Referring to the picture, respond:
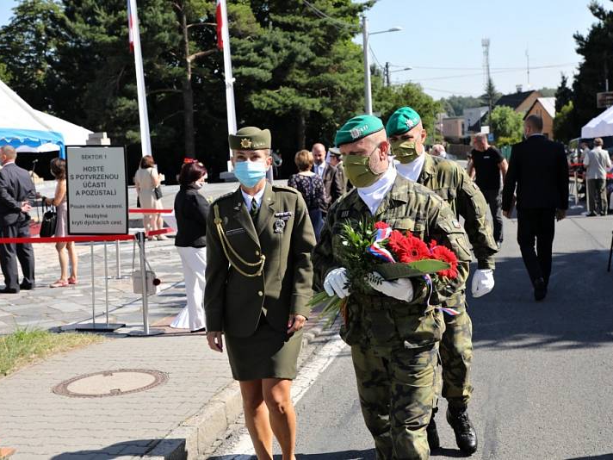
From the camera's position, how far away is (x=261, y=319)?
423 cm

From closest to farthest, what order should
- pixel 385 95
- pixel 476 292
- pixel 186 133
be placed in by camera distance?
pixel 476 292 < pixel 186 133 < pixel 385 95

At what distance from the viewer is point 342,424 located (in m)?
5.34

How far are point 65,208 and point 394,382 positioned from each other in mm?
9318

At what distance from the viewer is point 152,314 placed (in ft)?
30.7

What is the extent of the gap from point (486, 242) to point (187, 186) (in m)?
3.97

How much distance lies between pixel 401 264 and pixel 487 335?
4.58 m

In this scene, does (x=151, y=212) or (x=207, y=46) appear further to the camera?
(x=207, y=46)

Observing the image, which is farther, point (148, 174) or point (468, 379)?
point (148, 174)

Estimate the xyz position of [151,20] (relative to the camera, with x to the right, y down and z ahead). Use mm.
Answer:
(-7811, -10537, 39338)

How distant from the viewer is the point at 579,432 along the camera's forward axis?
16.1ft

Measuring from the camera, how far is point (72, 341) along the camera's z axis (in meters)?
7.76

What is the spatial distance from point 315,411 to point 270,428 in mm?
1366

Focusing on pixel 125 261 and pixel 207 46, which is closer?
pixel 125 261

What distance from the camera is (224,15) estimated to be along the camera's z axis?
2395 cm

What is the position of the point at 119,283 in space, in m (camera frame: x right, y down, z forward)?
(-2.85, 0.82, 11.91)

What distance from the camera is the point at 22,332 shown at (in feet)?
26.0

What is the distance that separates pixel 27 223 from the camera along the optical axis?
11.9 m

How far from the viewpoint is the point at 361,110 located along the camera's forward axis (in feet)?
154

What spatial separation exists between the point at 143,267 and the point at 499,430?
4.42m

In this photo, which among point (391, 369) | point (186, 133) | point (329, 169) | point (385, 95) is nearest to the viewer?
point (391, 369)

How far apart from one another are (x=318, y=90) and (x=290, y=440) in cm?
4217

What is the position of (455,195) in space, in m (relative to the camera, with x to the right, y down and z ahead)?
(0.90, -0.21, 4.76)
